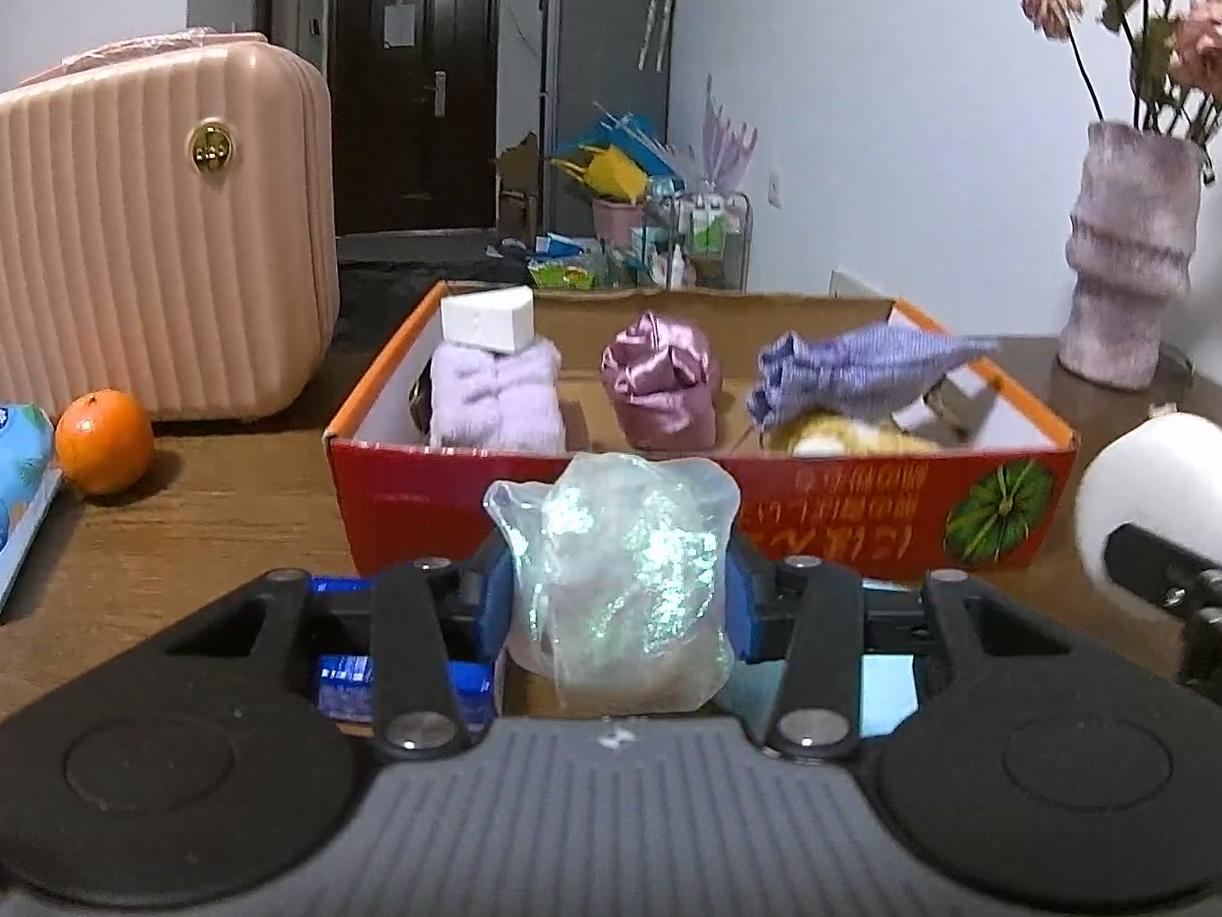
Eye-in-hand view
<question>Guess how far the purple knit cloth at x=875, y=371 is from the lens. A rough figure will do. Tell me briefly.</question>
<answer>The z-distance from the camera to the purple knit cloth at x=875, y=371 is 28cm.</answer>
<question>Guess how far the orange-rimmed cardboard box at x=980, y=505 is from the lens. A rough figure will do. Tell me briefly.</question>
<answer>The z-distance from the camera to the orange-rimmed cardboard box at x=980, y=505 is 26cm.</answer>
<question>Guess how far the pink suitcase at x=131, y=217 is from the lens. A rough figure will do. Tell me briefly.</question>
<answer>The z-distance from the camera to the pink suitcase at x=131, y=217 is 30cm.</answer>
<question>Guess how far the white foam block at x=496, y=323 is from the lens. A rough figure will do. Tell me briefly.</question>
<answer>The z-distance from the camera to the white foam block at x=496, y=323 is 29cm.</answer>
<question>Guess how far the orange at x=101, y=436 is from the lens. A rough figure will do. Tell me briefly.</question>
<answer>The z-distance from the camera to the orange at x=101, y=436 is 28cm.</answer>
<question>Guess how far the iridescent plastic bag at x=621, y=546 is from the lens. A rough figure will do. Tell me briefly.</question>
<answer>The z-distance from the camera to the iridescent plastic bag at x=621, y=546 is 13cm.</answer>
